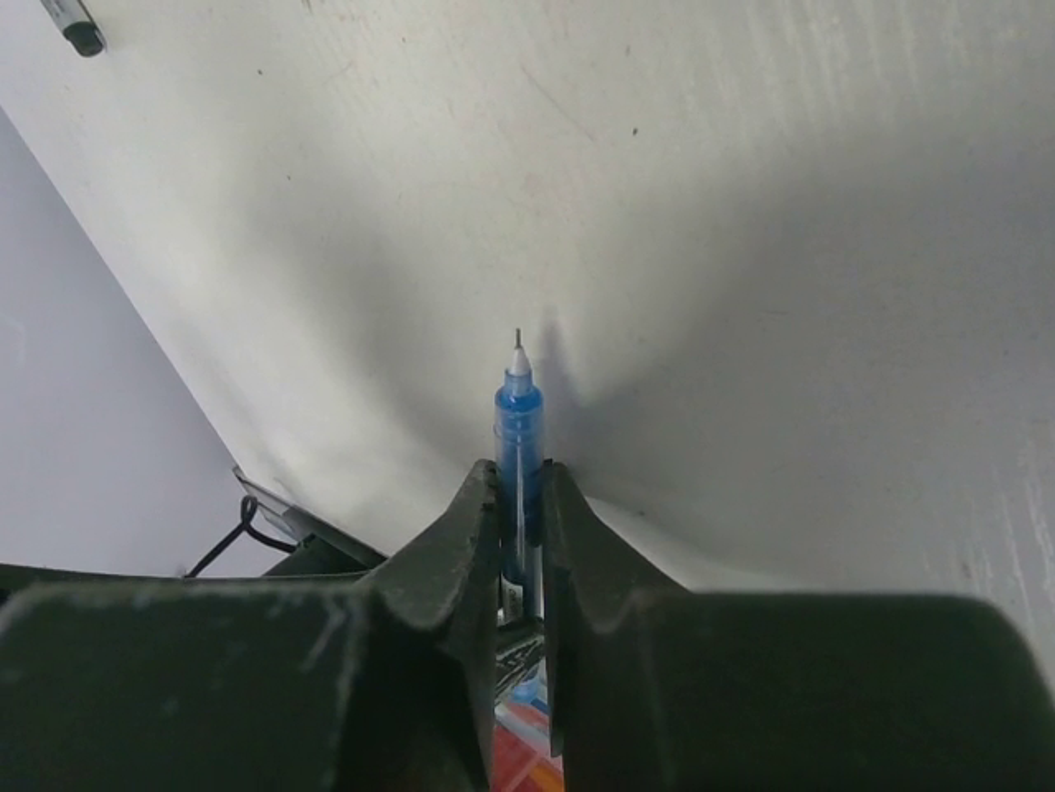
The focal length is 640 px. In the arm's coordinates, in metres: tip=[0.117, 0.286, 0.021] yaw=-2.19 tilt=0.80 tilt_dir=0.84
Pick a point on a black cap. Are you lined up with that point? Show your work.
Black cap: at (83, 33)
Where the gripper would land if lowered vertically: (542, 462)
Gap right in the picture ≈ -0.221 m
Gap up in the picture ≈ 0.049 m
Picture right, in the arm's axes = (cos(yaw), sin(yaw)) = (cos(-2.19), sin(-2.19)) = (-0.580, -0.814)
Picture up, in the arm's axes = (-sin(yaw), cos(yaw)) = (0.814, -0.580)
Move = gap right × picture right + gap up × picture up = -0.221 × (-0.580, -0.814) + 0.049 × (0.814, -0.580) = (0.168, 0.151) m
New position = tip + move = (0.117, 0.286) + (0.168, 0.151) = (0.285, 0.437) m
Distance to move = √(0.168² + 0.151²) = 0.226 m
Lined up (within 0.02 m)? 0.226 ≥ 0.02, so no
